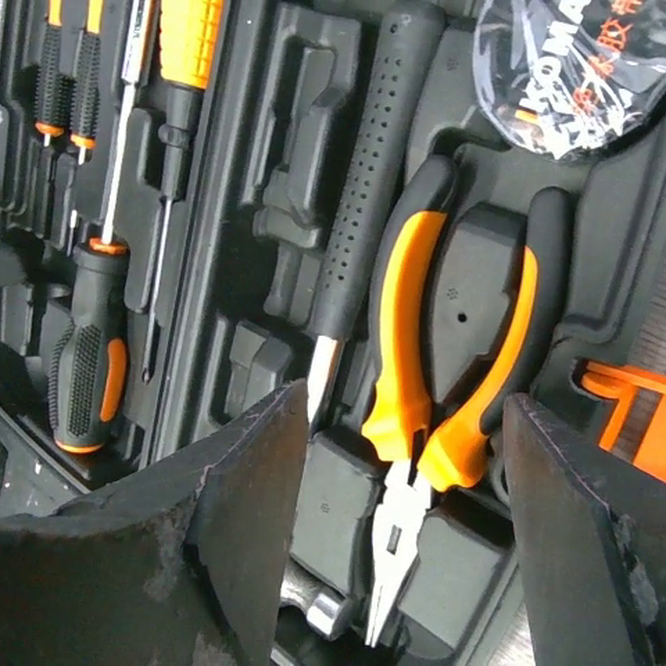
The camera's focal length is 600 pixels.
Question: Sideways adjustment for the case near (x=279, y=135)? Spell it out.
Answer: four centimetres to the left

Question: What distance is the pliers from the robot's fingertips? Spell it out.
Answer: three centimetres

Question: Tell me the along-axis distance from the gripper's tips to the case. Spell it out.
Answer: ten centimetres

